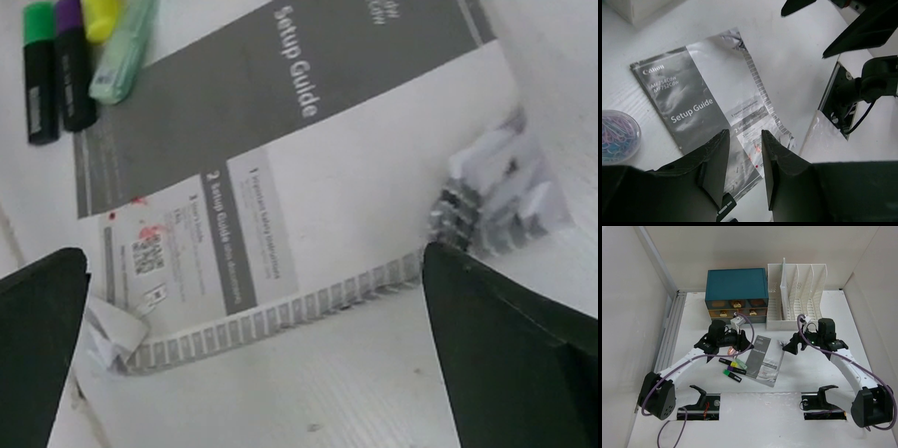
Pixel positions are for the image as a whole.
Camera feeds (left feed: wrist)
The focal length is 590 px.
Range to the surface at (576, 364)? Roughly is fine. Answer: 8 centimeters.
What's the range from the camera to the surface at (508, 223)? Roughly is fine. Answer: 23 centimeters.
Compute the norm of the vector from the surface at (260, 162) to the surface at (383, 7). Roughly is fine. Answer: 10 centimeters.
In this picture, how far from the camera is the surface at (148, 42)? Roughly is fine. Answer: 37 centimeters.
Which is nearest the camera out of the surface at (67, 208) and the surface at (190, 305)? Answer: The surface at (190, 305).
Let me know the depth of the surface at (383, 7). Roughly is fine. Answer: 30 centimeters.
